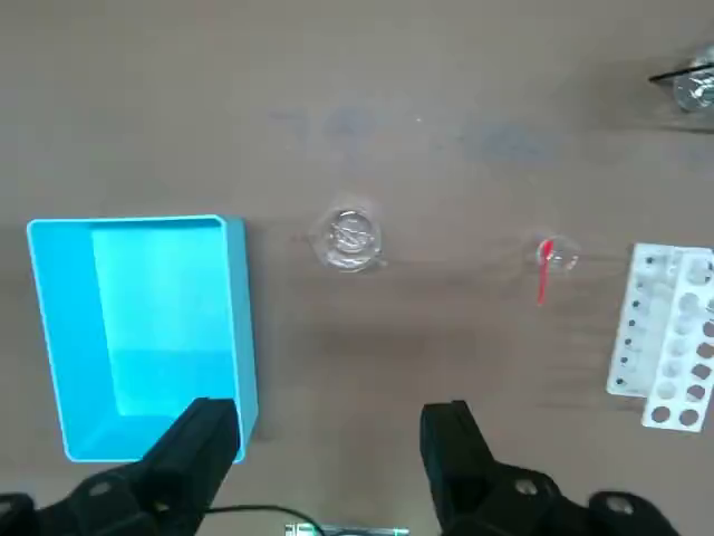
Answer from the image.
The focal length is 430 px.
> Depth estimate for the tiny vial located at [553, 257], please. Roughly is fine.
59 centimeters
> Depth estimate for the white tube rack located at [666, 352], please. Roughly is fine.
51 centimeters
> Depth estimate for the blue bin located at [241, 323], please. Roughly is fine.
57 centimeters
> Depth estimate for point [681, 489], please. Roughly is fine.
65 centimeters
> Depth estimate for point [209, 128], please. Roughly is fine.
58 centimeters
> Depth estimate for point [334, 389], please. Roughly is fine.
64 centimeters
